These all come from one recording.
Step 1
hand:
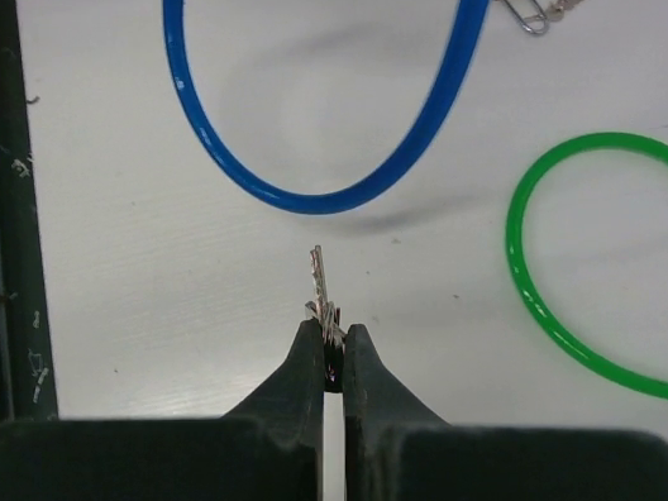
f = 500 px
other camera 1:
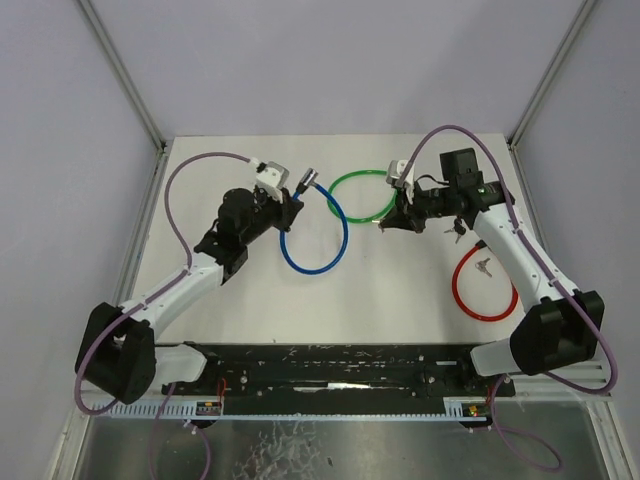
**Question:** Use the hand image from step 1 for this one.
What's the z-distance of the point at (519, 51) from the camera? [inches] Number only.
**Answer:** 16.3

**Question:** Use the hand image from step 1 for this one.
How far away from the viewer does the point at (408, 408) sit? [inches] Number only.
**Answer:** 3.3

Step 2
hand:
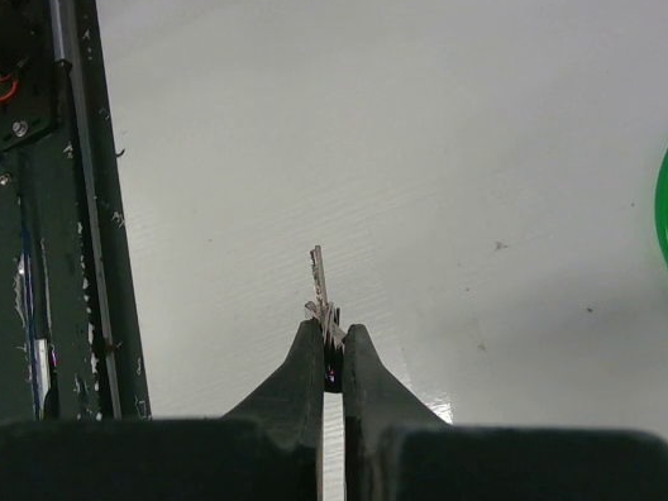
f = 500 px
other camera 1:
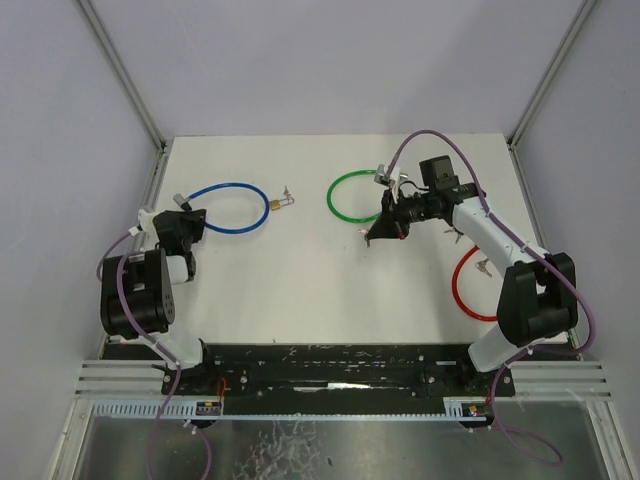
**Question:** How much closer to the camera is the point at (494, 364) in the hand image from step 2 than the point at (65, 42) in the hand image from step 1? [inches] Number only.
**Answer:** 5.5

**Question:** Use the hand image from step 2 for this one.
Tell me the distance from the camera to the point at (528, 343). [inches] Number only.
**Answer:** 10.9

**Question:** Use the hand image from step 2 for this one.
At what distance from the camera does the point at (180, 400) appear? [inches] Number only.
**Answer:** 13.7

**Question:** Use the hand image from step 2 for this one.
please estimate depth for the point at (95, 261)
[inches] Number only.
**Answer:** 16.2

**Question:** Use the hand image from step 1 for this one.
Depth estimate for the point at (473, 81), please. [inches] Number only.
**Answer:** 16.0

